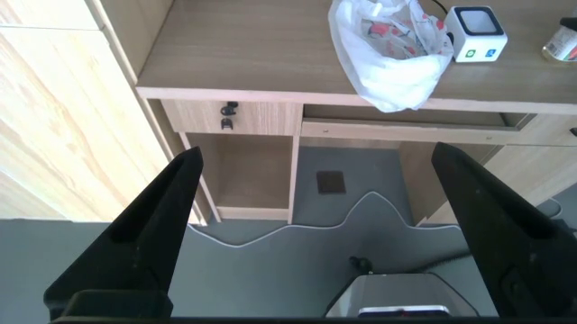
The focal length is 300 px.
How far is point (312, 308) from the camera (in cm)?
100.6
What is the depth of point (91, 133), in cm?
66.9
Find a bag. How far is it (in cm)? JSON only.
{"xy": [393, 46], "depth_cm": 66.6}
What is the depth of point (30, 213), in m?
1.03
